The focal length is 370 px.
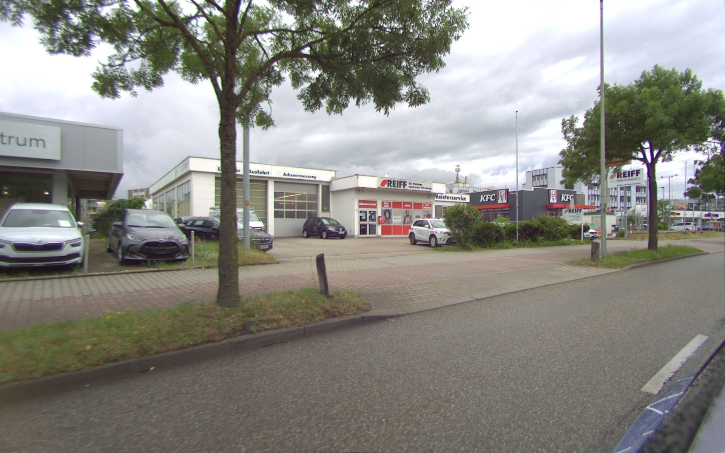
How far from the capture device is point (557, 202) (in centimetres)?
5247

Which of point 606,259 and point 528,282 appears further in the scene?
point 606,259

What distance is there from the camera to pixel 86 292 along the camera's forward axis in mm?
7065

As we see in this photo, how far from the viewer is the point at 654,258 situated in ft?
50.3

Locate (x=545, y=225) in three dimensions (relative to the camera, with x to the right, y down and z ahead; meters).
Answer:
(11.97, 0.20, 23.90)

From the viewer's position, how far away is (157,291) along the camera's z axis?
7.27 m

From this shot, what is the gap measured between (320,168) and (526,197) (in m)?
32.9

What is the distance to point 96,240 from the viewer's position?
16.1 m

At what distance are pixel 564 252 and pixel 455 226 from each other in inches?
207

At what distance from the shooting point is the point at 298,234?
3026 cm

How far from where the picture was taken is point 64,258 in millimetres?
8976

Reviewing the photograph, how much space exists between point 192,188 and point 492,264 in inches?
807

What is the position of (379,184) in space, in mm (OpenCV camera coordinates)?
(1691, -2799, 29163)

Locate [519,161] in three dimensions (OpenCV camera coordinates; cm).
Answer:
(992, -355, 2298)

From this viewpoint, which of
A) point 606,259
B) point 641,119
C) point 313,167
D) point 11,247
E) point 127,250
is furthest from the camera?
point 313,167

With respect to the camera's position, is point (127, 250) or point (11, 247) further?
point (127, 250)

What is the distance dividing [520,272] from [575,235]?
834 inches

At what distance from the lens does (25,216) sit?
10.4 meters

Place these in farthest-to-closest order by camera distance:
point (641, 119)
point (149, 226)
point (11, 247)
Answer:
point (641, 119), point (149, 226), point (11, 247)

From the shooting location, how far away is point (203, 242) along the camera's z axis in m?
13.8

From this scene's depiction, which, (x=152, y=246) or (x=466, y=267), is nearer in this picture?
(x=152, y=246)

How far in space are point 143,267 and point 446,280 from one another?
7990 mm

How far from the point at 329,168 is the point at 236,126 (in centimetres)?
2610
